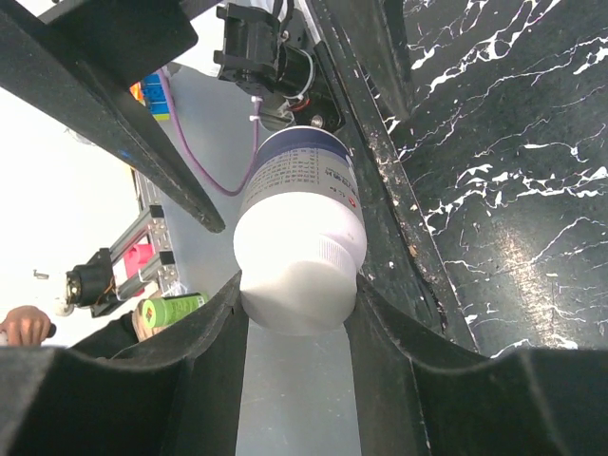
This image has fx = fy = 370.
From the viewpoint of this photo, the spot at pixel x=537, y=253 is 339 mm away.
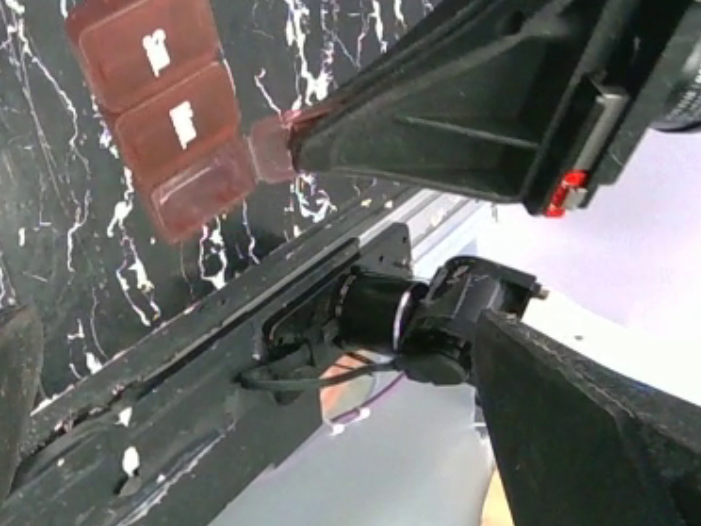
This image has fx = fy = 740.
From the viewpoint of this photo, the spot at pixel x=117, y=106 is 203 mm away.
